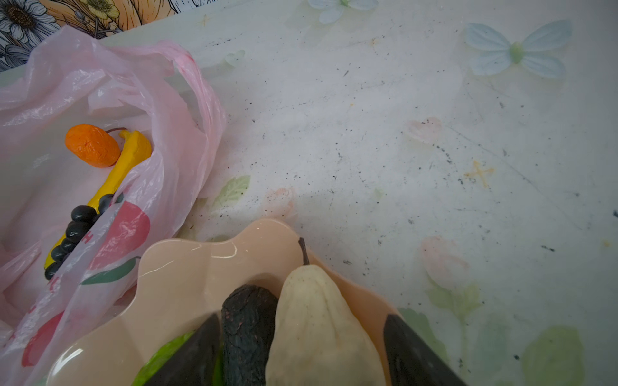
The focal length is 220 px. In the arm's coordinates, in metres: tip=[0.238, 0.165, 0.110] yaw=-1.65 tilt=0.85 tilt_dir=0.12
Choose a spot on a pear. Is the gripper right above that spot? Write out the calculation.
Pear: pixel (321, 337)
Where the gripper would land: (310, 321)
Gap right in the image ≈ 0.006 m
Gap up in the image ≈ -0.007 m
Image right, in the arm's axes = (cos(yaw), sin(yaw)) = (cos(-1.65), sin(-1.65)) = (-0.079, -0.997)
Image up, in the arm's axes = (-sin(yaw), cos(yaw)) = (0.997, -0.079)
Move = gap right * image right + gap up * image up = 0.006 * (-0.079, -0.997) + (-0.007) * (0.997, -0.079) = (-0.007, -0.005) m
Goal = tip + move = (0.238, 0.165) + (-0.007, -0.005) = (0.231, 0.160) m
Distance to move = sqrt((-0.007)^2 + (-0.005)^2) = 0.009 m
Lined up (within 0.02 m)? 0.009 < 0.02, so yes
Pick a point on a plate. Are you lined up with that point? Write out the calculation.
Plate: pixel (187, 277)
Where the gripper would land: (310, 321)
Gap right in the image ≈ -0.111 m
Gap up in the image ≈ 0.024 m
Image right, in the arm's axes = (cos(yaw), sin(yaw)) = (cos(-1.65), sin(-1.65)) = (-0.079, -0.997)
Image up, in the arm's axes = (-sin(yaw), cos(yaw)) = (0.997, -0.079)
Move = gap right * image right + gap up * image up = -0.111 * (-0.079, -0.997) + 0.024 * (0.997, -0.079) = (0.033, 0.109) m
Goal = tip + move = (0.238, 0.165) + (0.033, 0.109) = (0.271, 0.274) m
Distance to move = sqrt(0.033^2 + 0.109^2) = 0.114 m
Lined up (within 0.02 m)? 0.114 >= 0.02, so no
